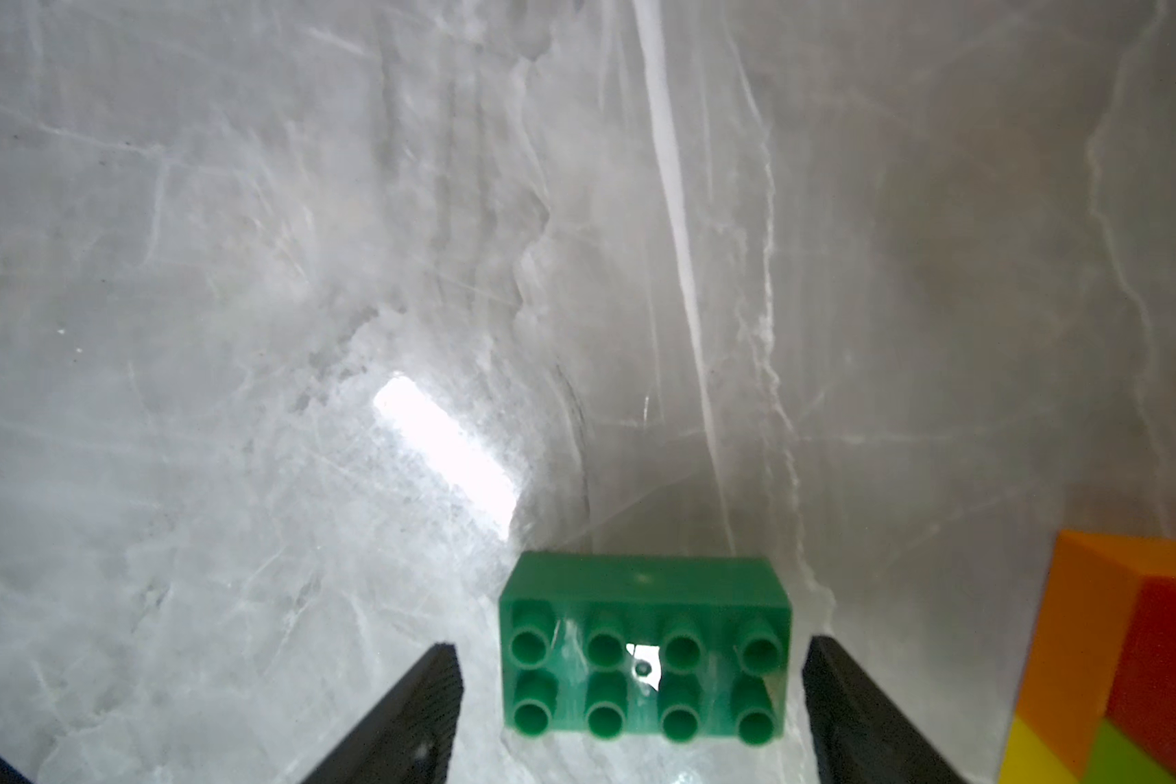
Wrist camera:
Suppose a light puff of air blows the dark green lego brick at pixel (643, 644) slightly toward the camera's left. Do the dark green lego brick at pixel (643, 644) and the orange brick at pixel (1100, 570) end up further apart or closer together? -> Further apart
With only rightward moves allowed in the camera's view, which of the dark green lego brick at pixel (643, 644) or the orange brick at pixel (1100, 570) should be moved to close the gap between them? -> The dark green lego brick
